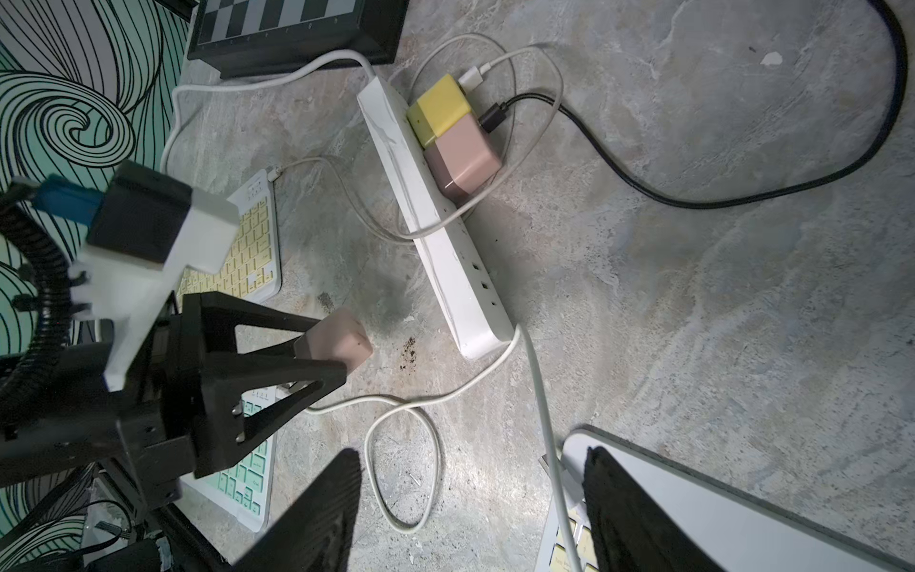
What side-to-side motion aligns the claw with the power strip, in millimetres? Leave out the unit. Use signs: + is left.
=> +5
What does the arm have to do, in the gripper's frame, to bring its fingertips to the pink charger block near [462, 159], in millimetres? Leave out the unit. Positive means left and up and forward.
=> +4, +59, +177
How far must the jaws travel forward to reach the level of the power strip, in millimetres? Leave out the unit.
=> 115
